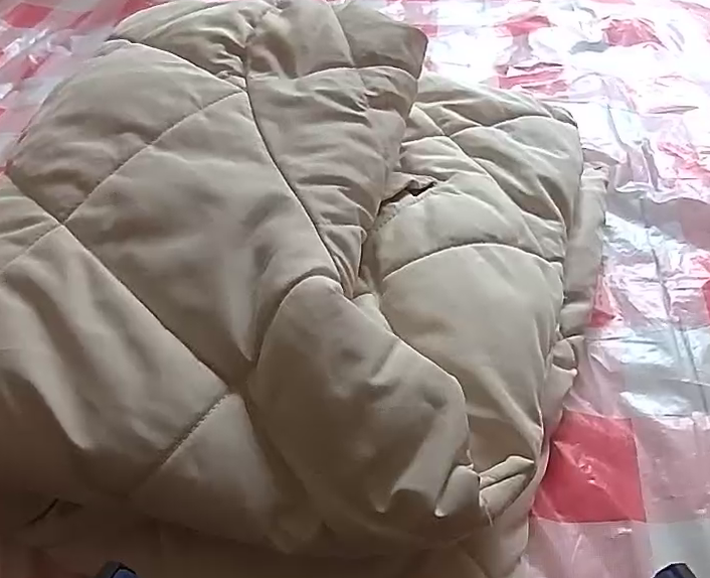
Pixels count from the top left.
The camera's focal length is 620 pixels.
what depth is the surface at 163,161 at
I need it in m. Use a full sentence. Relative to the camera, the surface at 163,161 sits at a depth of 0.23 m.
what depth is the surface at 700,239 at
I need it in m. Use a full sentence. Relative to the camera, the surface at 700,239 sits at a depth of 0.34 m.
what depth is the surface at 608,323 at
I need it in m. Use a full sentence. Relative to the camera, the surface at 608,323 sits at a depth of 0.31 m.
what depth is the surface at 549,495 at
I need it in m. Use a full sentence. Relative to the camera, the surface at 549,495 sits at a depth of 0.24 m.
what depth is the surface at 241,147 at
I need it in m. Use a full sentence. Relative to the camera, the surface at 241,147 sits at a depth of 0.23 m.
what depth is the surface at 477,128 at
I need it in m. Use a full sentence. Relative to the camera, the surface at 477,128 sits at a depth of 0.32 m.
